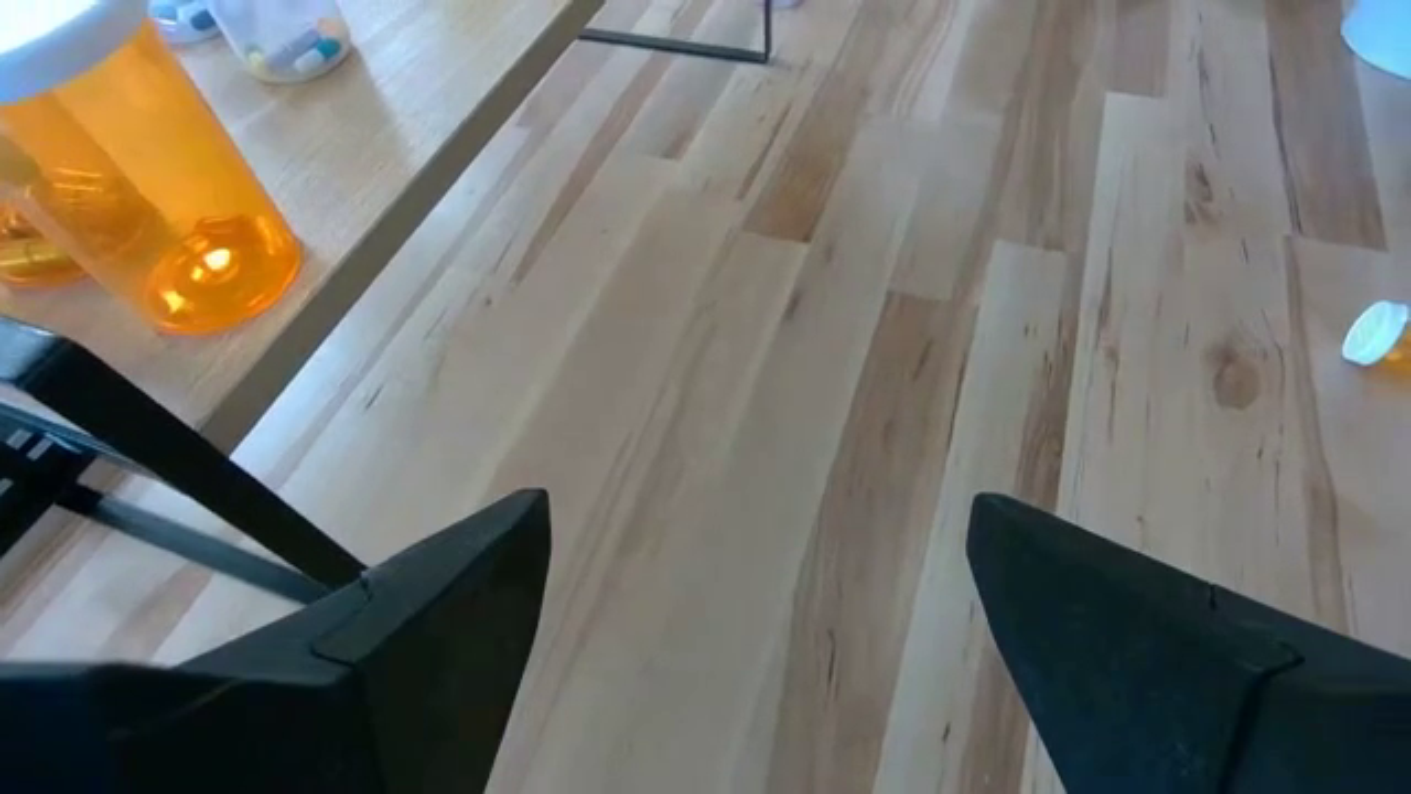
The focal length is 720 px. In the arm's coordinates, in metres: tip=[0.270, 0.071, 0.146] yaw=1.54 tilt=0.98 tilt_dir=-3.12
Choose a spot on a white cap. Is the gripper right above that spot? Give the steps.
White cap: pixel (1374, 334)
Going straight down, the gripper lands at: (779, 742)
Gap right in the picture: about 0.259 m
Gap up in the picture: about 0.151 m
Picture right, in the arm's axes = (cos(yaw), sin(yaw)) = (cos(1.54), sin(1.54)) = (0.031, 1.000)
Picture up, in the arm's axes = (-sin(yaw), cos(yaw)) = (-1.000, 0.031)
Move = gap right * picture right + gap up * picture up = 0.259 * (0.031, 1.000) + 0.151 * (-1.000, 0.031) = (-0.143, 0.264) m
New position = tip + move = (0.270, 0.071) + (-0.143, 0.264) = (0.127, 0.335) m
Distance to move = sqrt((-0.143)^2 + 0.264^2) = 0.300 m
Lined up (within 0.02 m)? 0.300 >= 0.02, so no
